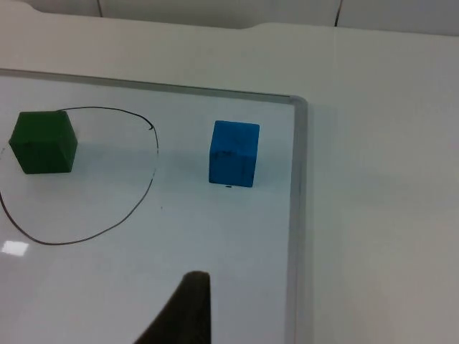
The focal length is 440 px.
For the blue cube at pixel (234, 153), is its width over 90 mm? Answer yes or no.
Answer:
No
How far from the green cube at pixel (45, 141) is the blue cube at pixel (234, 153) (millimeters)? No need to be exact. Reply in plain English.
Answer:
They're about 193 mm apart.
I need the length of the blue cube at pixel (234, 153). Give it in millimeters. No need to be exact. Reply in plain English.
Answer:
It's 70 mm long.
